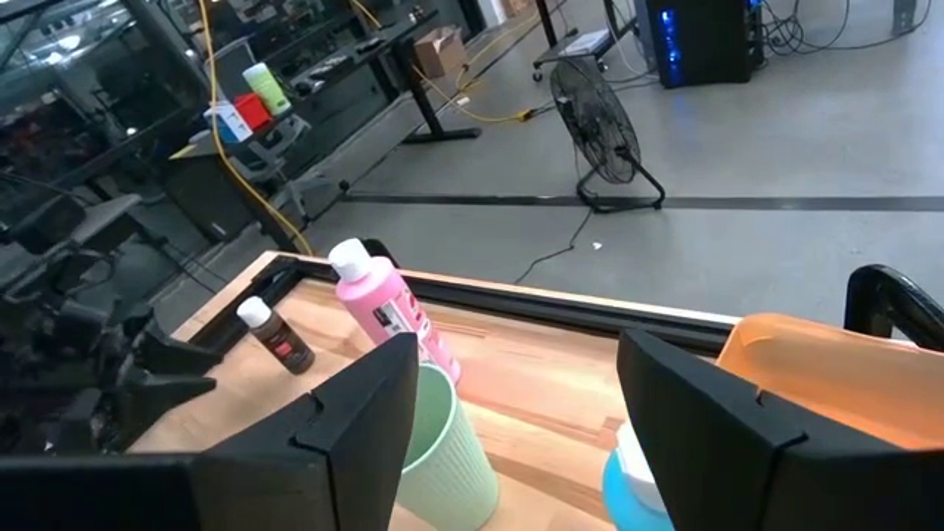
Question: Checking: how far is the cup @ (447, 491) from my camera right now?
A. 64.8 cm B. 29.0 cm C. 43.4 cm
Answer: B

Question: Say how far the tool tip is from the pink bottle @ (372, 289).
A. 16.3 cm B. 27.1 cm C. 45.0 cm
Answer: B

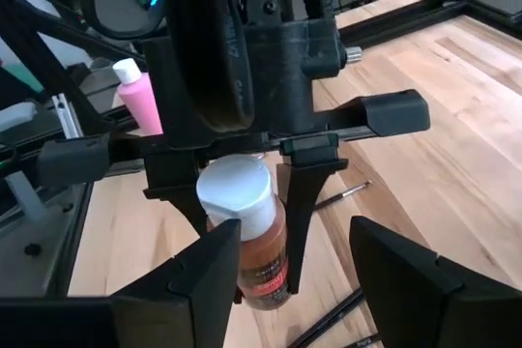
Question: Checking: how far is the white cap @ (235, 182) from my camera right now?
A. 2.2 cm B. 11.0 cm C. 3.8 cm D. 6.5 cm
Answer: B

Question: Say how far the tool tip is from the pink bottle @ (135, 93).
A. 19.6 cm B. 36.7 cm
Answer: B

